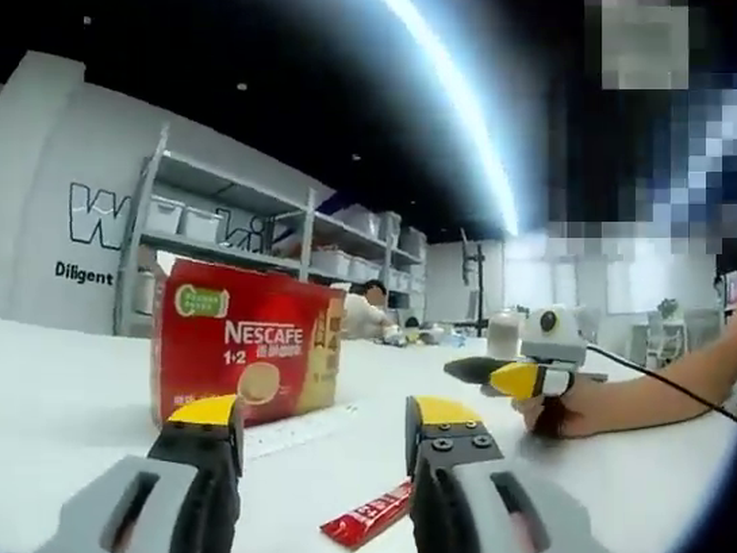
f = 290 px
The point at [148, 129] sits 1.735 m from the camera.
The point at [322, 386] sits 0.354 m from the camera.
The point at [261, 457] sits 0.199 m from the camera.
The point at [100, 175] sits 1.414 m from the camera.
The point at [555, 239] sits 4.671 m from the camera.
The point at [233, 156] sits 2.561 m from the camera.
